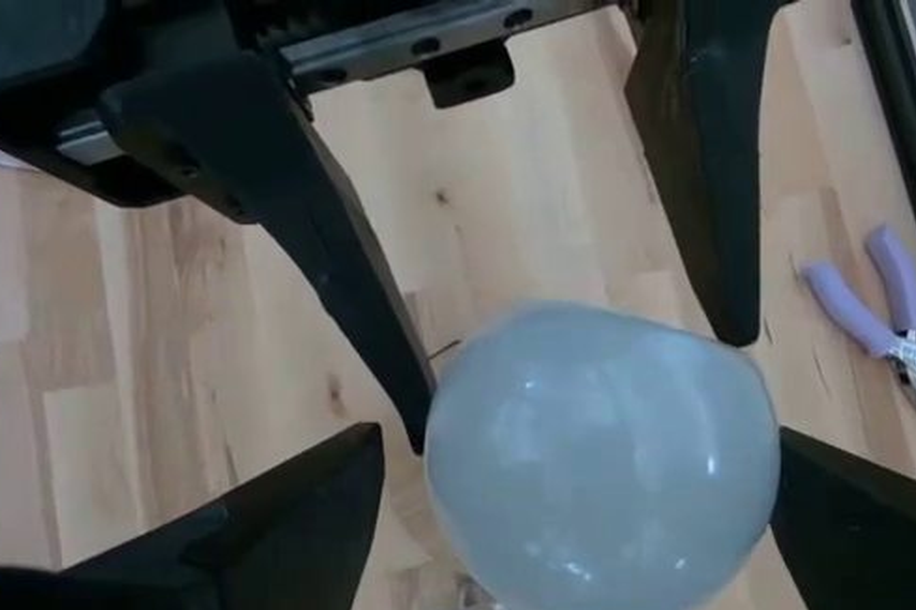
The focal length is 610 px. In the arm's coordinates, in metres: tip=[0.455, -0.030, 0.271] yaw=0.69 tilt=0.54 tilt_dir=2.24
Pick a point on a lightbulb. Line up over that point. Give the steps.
Lightbulb: pixel (596, 470)
Spot straight below the gripper: (573, 440)
Gap right in the image ≈ 0.000 m
Gap up in the image ≈ -0.004 m
Image right, in the arm's axes = (cos(yaw), sin(yaw)) = (cos(0.69), sin(0.69)) = (0.771, 0.637)
Image up, in the arm's axes = (-sin(yaw), cos(yaw)) = (-0.637, 0.771)
Move = gap right × image right + gap up × image up = 0.000 × (0.771, 0.637) + (-0.004) × (-0.637, 0.771) = (0.003, -0.003) m
Target = tip + move = (0.455, -0.030) + (0.003, -0.003) = (0.458, -0.033) m
Distance to move = √(0.003² + (-0.003)²) = 0.004 m
Already lined up (within 0.02 m)? 0.004 < 0.02, so yes
